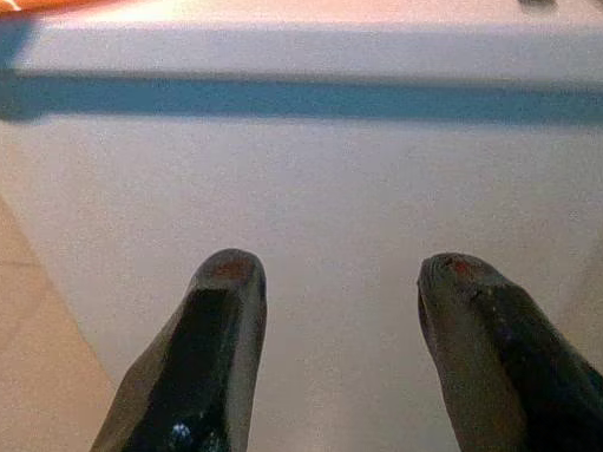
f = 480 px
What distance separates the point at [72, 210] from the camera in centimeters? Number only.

45.5

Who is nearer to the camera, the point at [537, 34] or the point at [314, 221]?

point at [537, 34]

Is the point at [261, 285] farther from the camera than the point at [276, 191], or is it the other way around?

point at [276, 191]

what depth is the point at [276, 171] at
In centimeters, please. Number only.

37.1

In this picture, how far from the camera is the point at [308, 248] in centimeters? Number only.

42.2

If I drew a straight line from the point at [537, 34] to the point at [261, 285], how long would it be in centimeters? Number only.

24.9

